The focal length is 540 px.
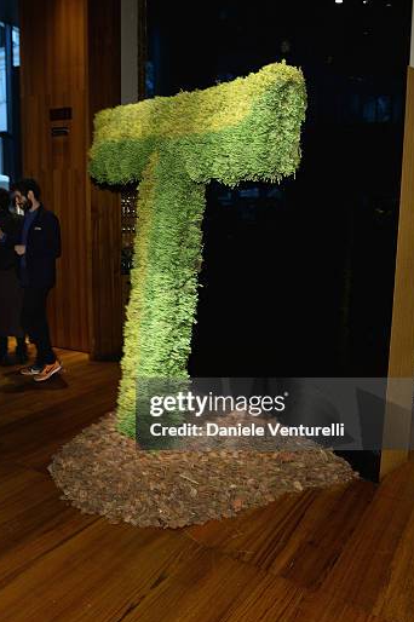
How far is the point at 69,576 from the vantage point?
2338 millimetres

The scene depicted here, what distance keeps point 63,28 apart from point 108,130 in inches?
103

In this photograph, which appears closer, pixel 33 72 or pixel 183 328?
pixel 183 328

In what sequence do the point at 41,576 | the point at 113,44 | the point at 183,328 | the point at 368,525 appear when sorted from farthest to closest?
1. the point at 113,44
2. the point at 183,328
3. the point at 368,525
4. the point at 41,576

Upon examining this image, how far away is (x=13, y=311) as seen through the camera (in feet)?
17.0

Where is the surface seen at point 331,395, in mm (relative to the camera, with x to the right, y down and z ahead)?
(830, 562, 3639)

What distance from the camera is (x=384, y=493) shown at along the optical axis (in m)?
3.12

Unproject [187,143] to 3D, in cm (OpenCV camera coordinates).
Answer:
(-11, -96, 303)

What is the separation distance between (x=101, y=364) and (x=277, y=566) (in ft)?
11.1

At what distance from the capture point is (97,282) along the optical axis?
5.49 meters

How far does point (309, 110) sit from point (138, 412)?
7.16 ft

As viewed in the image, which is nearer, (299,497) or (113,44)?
(299,497)

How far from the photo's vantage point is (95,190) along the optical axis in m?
5.35

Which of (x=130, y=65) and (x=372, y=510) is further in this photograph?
(x=130, y=65)

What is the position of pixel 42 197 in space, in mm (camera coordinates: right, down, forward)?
(-1841, -1271, 5921)

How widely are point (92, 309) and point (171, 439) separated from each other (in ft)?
7.98

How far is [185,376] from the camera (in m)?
3.42

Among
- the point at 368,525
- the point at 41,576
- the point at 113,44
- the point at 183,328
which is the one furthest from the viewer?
the point at 113,44

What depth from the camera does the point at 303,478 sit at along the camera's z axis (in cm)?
319

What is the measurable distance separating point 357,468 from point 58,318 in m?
3.83

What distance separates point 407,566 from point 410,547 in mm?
160

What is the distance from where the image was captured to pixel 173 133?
3122 millimetres

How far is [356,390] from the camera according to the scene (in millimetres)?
3446
